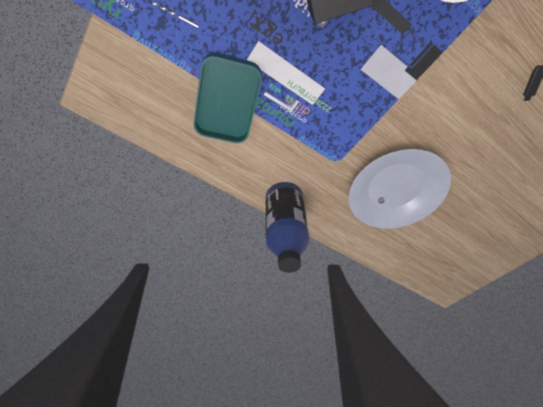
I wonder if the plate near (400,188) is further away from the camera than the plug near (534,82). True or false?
True.
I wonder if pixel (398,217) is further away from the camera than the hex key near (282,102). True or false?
True.
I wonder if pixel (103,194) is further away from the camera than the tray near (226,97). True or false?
True.
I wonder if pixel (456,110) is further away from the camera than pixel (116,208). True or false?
False.
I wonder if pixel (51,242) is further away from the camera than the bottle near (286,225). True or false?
True.
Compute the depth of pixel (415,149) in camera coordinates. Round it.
49 centimeters.
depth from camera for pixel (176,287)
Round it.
199 centimeters.
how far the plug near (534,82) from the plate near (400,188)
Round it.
21 centimeters.
